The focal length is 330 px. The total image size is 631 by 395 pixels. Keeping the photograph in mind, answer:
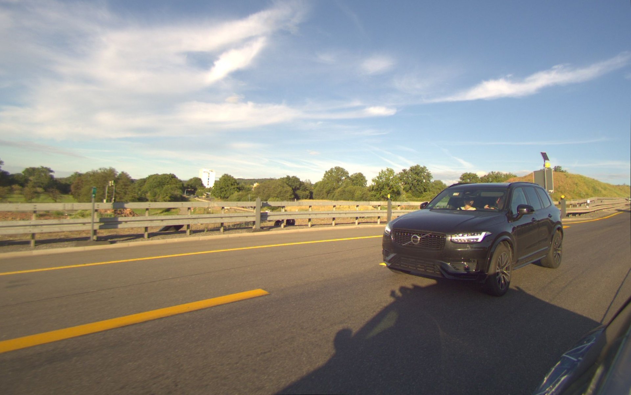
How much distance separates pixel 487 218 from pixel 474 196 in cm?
214

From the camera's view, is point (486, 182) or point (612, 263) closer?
point (486, 182)

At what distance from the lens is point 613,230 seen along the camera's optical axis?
45.8ft

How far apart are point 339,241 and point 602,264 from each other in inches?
248

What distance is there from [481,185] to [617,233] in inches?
432

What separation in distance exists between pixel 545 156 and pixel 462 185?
19765mm

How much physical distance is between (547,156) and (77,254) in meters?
25.8

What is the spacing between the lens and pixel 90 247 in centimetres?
831

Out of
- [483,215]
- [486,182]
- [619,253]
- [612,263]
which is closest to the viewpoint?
[483,215]

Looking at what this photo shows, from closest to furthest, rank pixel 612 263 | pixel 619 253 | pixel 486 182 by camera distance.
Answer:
pixel 486 182 → pixel 612 263 → pixel 619 253

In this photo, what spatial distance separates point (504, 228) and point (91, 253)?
8758 mm

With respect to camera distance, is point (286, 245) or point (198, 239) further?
point (198, 239)

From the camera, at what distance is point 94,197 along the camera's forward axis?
28.3 ft

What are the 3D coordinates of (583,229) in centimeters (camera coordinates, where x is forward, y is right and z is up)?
(1432, 1194, -151)

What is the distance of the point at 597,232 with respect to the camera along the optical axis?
43.2ft

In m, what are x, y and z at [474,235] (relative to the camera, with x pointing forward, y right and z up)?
(4.85, 2.43, -0.60)

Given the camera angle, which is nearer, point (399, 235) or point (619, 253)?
point (399, 235)

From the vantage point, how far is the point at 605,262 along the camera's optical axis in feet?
24.0

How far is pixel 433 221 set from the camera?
17.3ft

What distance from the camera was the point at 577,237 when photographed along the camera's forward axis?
38.0ft

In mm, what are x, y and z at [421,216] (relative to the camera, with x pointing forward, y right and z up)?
(5823, 1967, -387)

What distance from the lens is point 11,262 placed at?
6842 millimetres

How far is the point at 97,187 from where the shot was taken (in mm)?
8665
